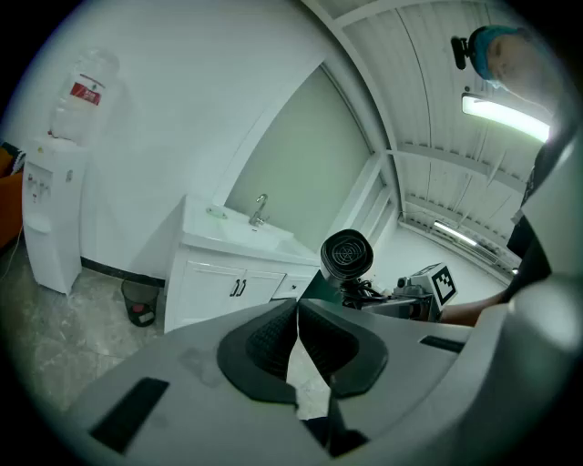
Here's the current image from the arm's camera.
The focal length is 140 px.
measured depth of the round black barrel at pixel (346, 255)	0.17 m
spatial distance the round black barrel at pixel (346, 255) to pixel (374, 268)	4.31 m
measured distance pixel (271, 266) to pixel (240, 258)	0.20 m
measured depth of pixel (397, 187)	2.74 m
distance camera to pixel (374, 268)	3.63 m
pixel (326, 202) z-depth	1.77 m
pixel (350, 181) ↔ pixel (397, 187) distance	1.88 m
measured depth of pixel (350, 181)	1.91 m
